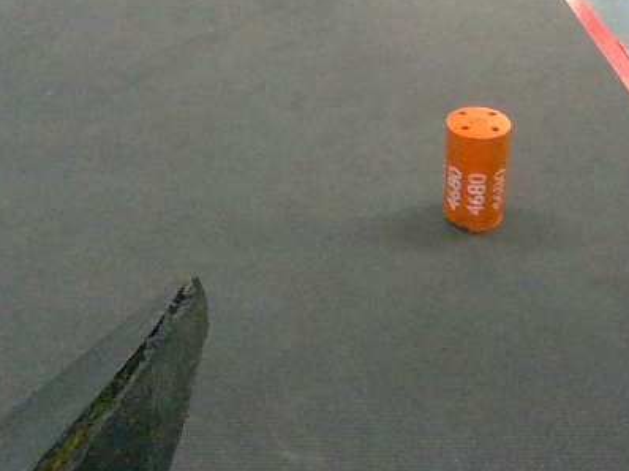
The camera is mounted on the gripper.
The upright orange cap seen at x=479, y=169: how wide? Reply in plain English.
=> Best guess: 4.3 cm.
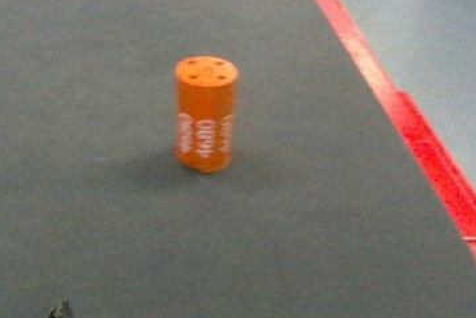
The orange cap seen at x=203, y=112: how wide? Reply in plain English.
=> Best guess: 4.3 cm.
